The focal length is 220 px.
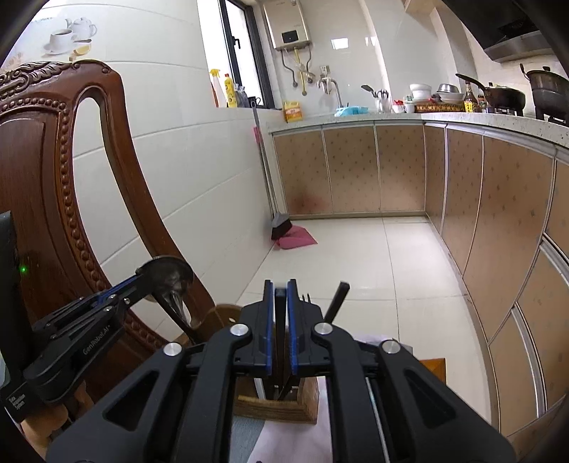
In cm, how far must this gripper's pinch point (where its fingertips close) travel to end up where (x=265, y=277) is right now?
113.1

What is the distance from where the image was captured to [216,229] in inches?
37.81

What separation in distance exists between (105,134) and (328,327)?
35.7 cm

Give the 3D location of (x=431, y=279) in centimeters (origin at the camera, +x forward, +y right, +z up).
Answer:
(90.4, 75.2, -24.3)

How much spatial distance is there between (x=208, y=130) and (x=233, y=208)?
1.327 ft

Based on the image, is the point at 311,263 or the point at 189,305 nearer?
the point at 189,305

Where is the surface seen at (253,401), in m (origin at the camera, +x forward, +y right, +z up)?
(0.168, -0.029, -0.168)

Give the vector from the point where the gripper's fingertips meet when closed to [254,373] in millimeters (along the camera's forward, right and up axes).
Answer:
(-66, -11, -12)

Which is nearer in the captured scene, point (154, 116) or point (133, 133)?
point (133, 133)

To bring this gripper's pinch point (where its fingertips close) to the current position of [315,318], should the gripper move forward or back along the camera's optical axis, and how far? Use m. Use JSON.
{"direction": "back", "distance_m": 0.044}

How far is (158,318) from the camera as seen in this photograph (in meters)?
0.601

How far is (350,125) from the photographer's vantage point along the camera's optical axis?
1.337 meters

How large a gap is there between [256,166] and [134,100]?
33.72 inches

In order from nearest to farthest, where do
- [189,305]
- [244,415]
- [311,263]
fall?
1. [244,415]
2. [189,305]
3. [311,263]

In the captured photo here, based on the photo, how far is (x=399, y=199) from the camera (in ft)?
4.838

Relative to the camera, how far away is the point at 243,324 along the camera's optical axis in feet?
0.256

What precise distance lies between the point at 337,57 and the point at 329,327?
2149 mm

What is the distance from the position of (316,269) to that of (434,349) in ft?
2.518

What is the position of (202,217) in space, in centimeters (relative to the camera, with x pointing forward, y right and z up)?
(87.4, -33.3, 5.8)

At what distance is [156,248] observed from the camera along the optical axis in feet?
0.912

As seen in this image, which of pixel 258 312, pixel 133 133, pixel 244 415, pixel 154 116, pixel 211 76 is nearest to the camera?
pixel 258 312

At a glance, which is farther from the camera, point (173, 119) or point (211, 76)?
point (211, 76)

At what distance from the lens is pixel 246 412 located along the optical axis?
207 millimetres

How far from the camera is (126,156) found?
0.784 feet

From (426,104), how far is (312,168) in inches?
39.02

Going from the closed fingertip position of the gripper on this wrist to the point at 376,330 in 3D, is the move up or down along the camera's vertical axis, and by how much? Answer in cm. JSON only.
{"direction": "down", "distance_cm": 36.3}

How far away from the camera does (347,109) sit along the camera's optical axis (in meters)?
1.364
